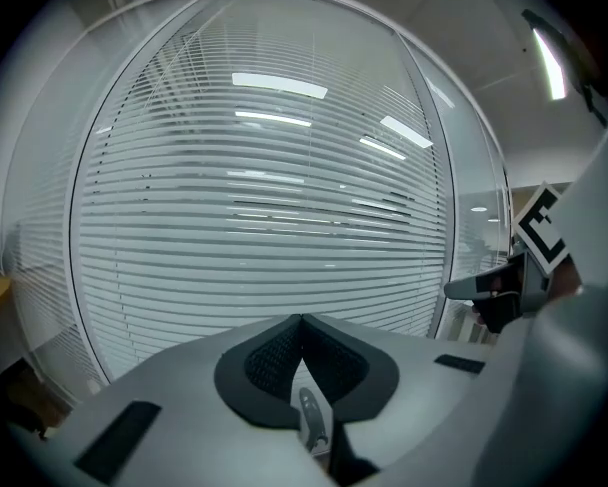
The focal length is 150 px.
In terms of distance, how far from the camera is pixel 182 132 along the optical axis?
7.04 inches

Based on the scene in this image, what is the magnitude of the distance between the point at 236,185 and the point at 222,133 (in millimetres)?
99

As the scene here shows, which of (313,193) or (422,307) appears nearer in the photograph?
(313,193)

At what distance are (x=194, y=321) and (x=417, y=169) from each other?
62.9 cm

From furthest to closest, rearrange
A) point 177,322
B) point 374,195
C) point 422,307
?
point 422,307, point 374,195, point 177,322

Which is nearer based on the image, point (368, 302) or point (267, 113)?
point (267, 113)

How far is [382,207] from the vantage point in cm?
30.8

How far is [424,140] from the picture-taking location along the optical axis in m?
0.360

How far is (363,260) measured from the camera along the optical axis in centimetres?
30.4

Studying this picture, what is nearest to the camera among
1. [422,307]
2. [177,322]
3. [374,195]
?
[177,322]

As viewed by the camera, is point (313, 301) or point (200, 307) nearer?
point (200, 307)

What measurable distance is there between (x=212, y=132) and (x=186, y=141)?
47 millimetres

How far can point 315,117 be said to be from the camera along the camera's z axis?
24.7cm

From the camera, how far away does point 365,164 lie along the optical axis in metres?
0.287

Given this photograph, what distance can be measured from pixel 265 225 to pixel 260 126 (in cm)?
17.7

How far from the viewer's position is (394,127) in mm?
316

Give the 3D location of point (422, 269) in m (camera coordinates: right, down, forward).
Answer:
(0.346, 0.078, 0.373)

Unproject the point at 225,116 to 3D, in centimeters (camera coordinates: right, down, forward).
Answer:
(-13.7, -22.0, 19.7)

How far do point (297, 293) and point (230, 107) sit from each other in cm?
35.7

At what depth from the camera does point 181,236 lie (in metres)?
0.198

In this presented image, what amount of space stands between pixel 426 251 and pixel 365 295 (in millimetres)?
253

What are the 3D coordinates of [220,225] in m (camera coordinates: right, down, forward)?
(-0.130, -0.028, 0.216)

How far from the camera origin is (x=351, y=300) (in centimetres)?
30.0
